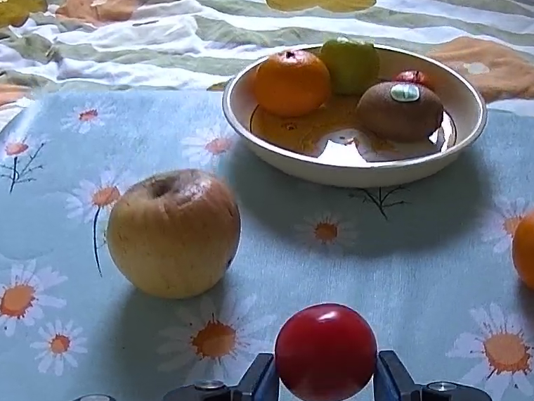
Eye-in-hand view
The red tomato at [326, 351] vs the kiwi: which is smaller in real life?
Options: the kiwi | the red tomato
the red tomato
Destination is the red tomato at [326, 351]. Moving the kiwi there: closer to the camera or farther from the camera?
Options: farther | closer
closer
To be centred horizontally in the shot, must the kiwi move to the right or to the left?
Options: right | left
left
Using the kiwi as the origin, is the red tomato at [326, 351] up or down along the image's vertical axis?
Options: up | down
down
